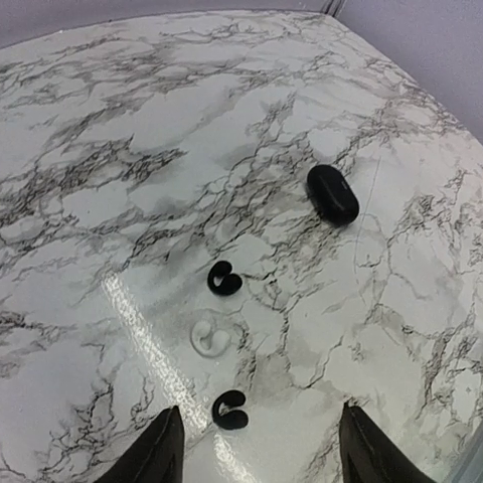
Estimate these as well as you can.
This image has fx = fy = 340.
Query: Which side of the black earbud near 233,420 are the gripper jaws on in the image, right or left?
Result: right
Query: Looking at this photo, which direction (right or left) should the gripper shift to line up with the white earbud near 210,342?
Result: left
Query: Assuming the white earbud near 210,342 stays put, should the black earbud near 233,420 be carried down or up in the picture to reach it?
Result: up
